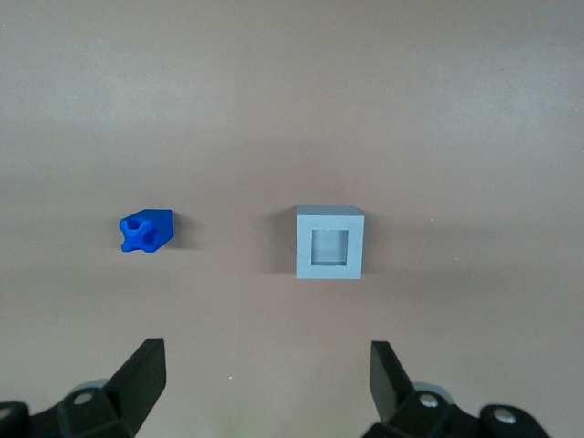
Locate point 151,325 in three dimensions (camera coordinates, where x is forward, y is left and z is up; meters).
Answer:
(0.585, 0.241, -0.177)

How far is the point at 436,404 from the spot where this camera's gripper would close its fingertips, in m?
0.078

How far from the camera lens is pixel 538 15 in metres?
0.497

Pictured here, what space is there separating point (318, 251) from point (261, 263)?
0.116 metres

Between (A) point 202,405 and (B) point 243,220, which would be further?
(A) point 202,405

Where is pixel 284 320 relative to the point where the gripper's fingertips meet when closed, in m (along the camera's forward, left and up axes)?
(0.432, 0.010, -0.116)

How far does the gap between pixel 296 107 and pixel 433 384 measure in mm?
526

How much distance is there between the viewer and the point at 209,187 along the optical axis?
54.0cm

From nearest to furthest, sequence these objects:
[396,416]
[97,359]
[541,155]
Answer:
[396,416] → [541,155] → [97,359]

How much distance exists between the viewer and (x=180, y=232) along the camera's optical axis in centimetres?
55.3

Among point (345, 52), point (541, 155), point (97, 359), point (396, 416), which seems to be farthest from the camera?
point (97, 359)

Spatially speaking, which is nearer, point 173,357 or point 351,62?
point 351,62

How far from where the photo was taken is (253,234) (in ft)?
1.824

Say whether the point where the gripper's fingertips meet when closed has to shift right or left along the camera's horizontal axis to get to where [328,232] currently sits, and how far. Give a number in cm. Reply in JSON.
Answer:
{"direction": "right", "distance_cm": 5.5}

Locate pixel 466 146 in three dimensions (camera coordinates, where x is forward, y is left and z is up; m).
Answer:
(0.532, -0.259, 0.111)

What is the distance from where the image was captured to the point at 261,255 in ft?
1.848

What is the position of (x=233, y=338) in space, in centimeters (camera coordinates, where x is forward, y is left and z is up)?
(59.2, 10.6, -20.2)

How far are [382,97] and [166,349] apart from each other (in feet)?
1.760

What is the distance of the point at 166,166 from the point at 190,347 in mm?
304

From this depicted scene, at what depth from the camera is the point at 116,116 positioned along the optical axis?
51.7cm

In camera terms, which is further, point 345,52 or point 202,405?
point 202,405

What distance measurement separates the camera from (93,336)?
1.926 ft

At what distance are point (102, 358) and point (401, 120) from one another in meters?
0.626

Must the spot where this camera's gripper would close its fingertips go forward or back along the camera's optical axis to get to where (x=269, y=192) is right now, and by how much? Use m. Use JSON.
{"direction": "forward", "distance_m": 0.388}

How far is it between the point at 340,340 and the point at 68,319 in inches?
17.96

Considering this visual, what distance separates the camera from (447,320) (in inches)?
23.21

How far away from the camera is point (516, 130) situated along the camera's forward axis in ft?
1.731
